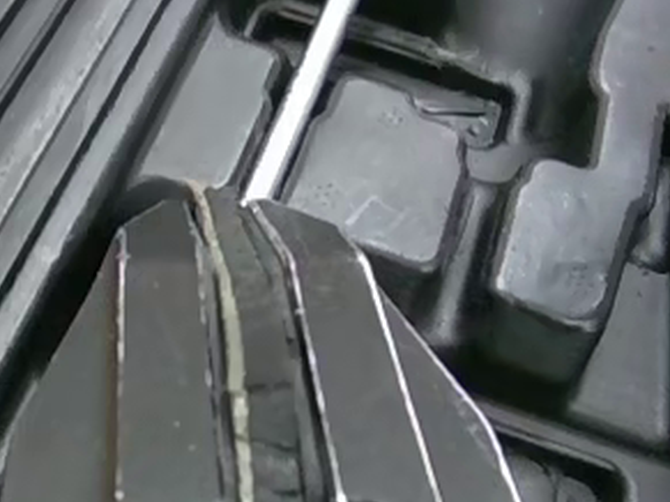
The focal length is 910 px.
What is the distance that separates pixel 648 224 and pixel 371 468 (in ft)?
0.273

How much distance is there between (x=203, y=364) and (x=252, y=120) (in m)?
0.057

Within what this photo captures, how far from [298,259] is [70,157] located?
0.119ft

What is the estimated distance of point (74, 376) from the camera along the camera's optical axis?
0.208 feet

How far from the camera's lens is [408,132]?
120 mm

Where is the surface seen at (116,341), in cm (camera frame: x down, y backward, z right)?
(0.7, -6.5, -1.6)

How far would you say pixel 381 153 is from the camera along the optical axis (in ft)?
0.385

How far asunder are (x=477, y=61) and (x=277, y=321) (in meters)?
0.090

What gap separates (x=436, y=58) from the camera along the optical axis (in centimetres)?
14.5

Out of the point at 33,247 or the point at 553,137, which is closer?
the point at 33,247

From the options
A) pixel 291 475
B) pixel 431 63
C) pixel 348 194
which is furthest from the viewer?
pixel 431 63

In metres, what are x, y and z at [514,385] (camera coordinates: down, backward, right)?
(0.017, -0.115, 0.022)

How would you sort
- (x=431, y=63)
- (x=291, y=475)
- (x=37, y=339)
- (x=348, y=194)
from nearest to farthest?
(x=291, y=475) → (x=37, y=339) → (x=348, y=194) → (x=431, y=63)

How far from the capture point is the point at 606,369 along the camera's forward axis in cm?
12.0

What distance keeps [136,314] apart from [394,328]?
0.065 ft

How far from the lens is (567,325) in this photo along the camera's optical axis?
0.110 metres

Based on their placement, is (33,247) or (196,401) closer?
(196,401)

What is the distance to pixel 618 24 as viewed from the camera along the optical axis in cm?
14.0

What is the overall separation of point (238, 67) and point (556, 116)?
0.050 metres

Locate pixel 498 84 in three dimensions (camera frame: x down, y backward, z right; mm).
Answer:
(-26, -145, 25)

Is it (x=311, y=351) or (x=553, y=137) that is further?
(x=553, y=137)

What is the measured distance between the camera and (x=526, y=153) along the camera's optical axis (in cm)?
13.8

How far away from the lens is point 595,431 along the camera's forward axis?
11.7cm
